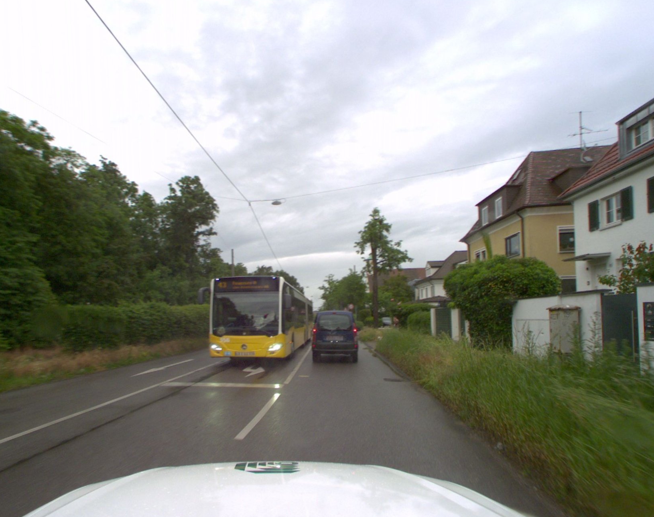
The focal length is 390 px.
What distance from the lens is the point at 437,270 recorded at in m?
55.1

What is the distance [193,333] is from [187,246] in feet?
84.0

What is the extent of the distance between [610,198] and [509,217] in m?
8.99

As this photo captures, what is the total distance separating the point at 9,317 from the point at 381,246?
21819 millimetres

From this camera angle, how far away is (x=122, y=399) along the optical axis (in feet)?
20.9

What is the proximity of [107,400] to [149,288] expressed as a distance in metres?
25.7

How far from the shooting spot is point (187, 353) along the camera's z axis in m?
16.9

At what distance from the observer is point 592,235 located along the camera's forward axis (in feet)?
68.2

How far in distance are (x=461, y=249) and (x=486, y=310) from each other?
145 ft

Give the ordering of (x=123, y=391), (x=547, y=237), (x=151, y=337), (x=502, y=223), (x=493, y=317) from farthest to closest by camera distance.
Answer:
1. (x=502, y=223)
2. (x=547, y=237)
3. (x=151, y=337)
4. (x=493, y=317)
5. (x=123, y=391)

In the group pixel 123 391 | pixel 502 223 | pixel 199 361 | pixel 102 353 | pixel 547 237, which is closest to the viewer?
pixel 123 391

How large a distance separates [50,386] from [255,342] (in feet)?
19.2

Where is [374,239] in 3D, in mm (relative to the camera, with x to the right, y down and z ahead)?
(3046, -1190, 28130)

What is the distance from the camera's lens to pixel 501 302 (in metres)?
13.7

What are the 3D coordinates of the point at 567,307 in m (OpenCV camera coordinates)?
(5.66, 1.25, 10.44)

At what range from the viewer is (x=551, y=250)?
88.0 ft

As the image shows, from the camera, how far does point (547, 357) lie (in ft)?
17.8

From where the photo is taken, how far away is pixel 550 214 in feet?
89.1

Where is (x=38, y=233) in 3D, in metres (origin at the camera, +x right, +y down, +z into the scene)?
(-16.12, -1.53, 19.77)

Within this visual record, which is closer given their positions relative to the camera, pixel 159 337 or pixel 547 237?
pixel 159 337

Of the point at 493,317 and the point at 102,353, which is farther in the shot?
the point at 493,317

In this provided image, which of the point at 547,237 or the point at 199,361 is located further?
the point at 547,237

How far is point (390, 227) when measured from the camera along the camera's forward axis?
95.6 feet
